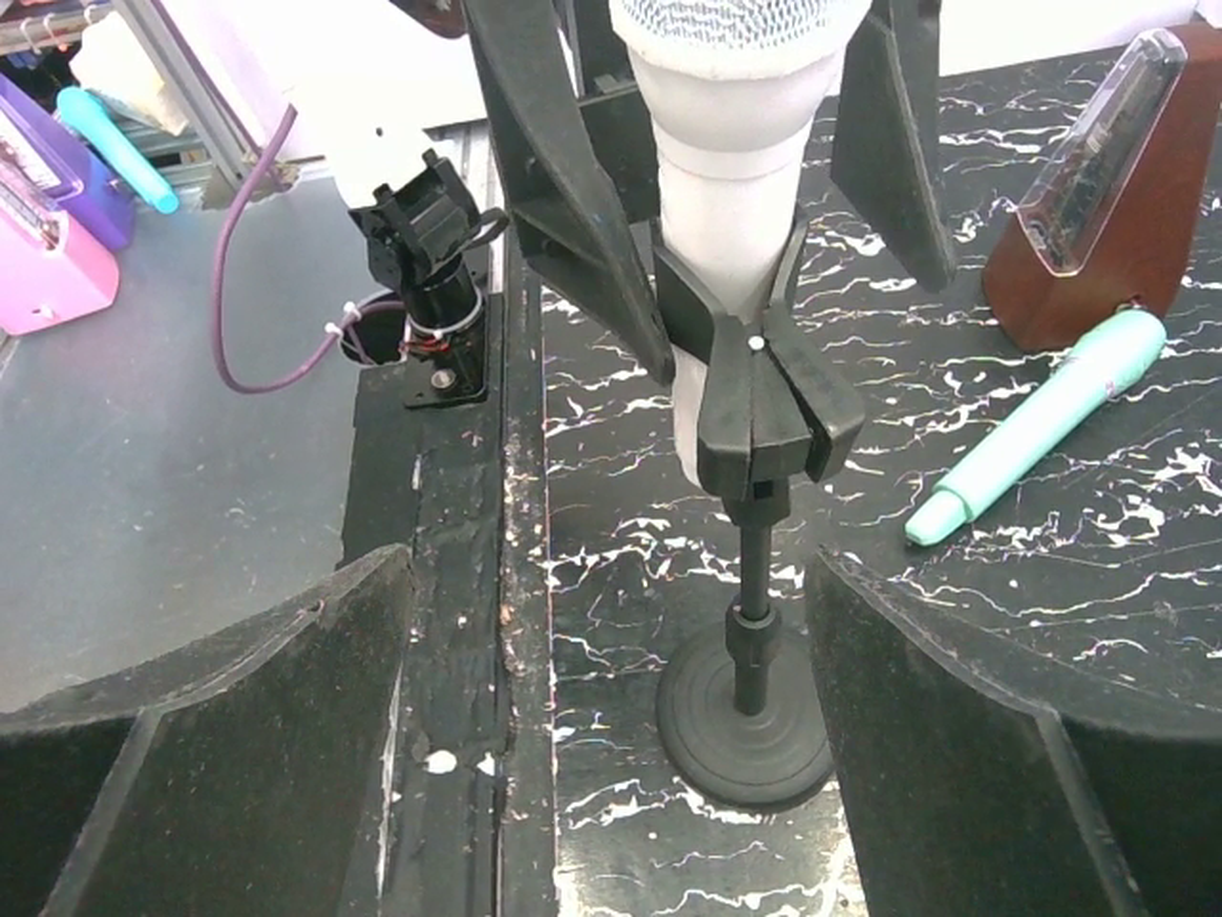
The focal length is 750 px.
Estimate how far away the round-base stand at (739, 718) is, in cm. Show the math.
Actual size ≈ 10.8 cm
Edges: (718, 625), (760, 811)
Size in the image = √((760 − 718)² + (811 − 625)²) = 191 px
Depth = focal length × actual size ÷ size in the image = 750 × 10.8 ÷ 191 = 42.4 cm
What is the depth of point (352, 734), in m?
0.116
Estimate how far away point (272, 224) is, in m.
0.795
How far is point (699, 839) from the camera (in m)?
0.400
